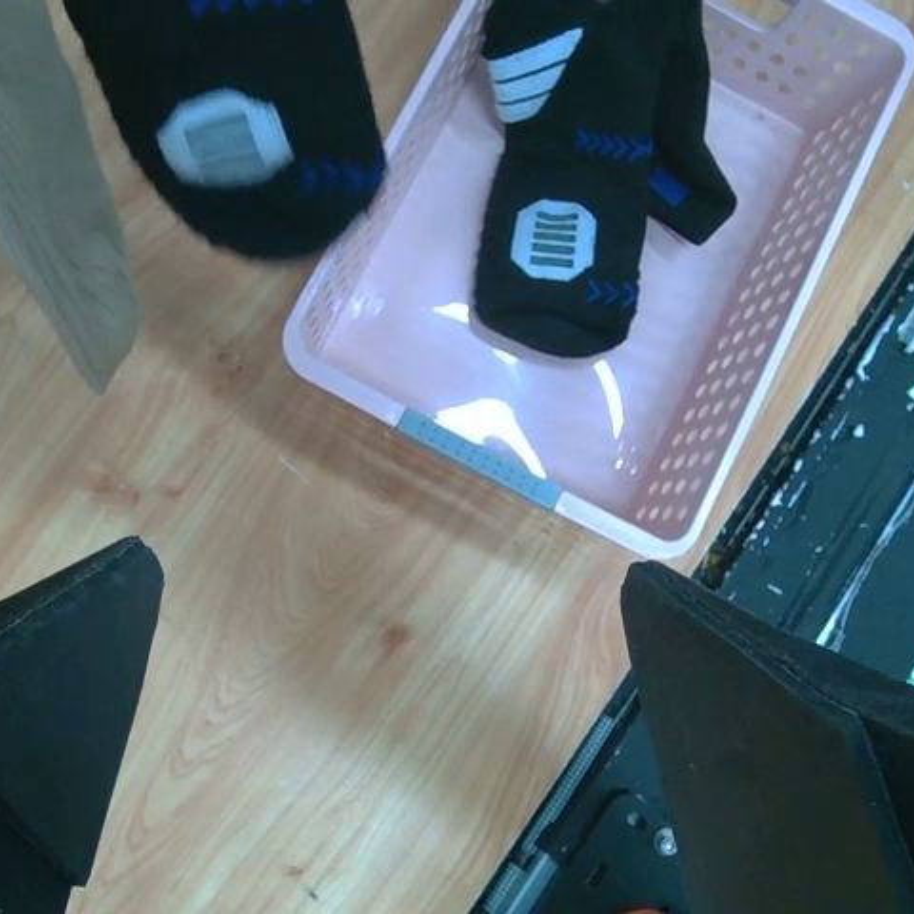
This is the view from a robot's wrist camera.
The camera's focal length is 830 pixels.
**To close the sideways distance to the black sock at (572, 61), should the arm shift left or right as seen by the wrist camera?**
right

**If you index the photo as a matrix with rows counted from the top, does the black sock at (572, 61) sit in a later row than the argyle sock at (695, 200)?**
no

